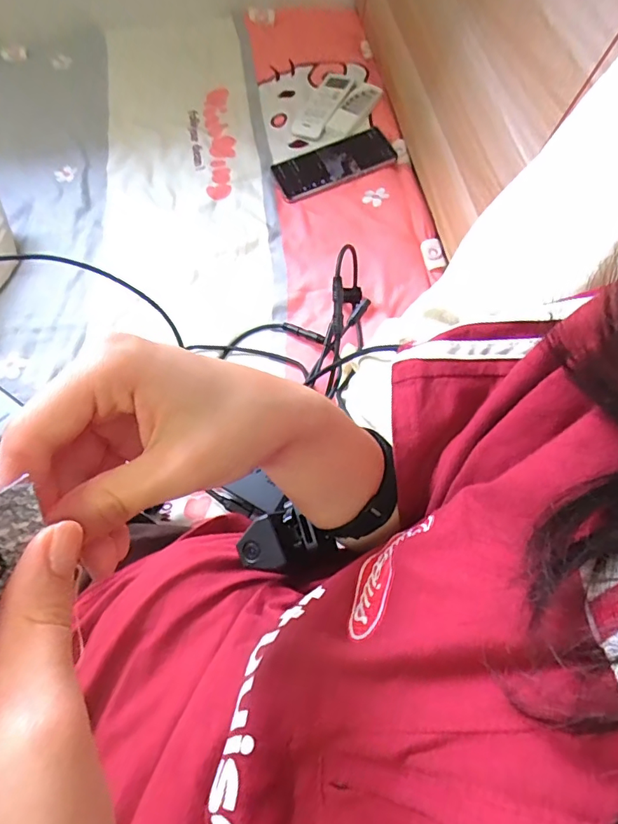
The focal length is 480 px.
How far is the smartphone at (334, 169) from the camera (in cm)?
68.0
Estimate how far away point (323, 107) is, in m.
0.718
